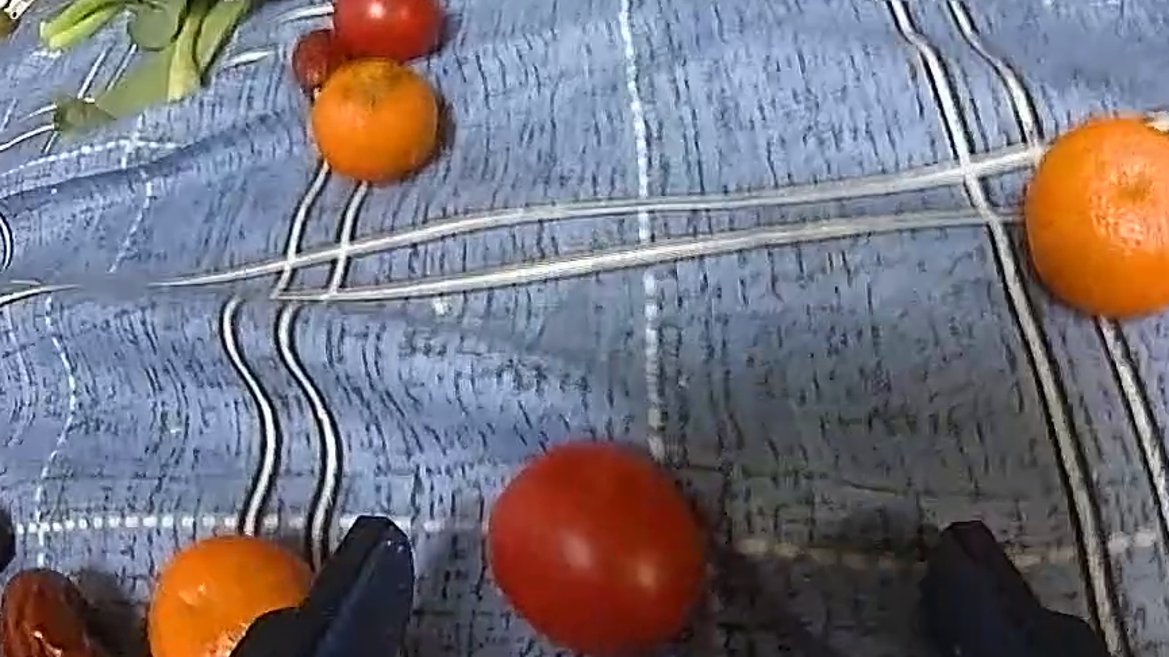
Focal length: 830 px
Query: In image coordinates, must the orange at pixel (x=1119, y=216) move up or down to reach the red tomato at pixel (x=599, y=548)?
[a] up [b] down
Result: [b]
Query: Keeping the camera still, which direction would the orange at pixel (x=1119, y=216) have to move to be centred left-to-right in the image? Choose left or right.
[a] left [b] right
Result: [a]
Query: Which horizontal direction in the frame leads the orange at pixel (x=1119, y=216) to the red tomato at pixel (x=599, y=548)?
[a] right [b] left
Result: [b]
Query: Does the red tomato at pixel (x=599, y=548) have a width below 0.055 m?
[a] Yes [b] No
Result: [a]
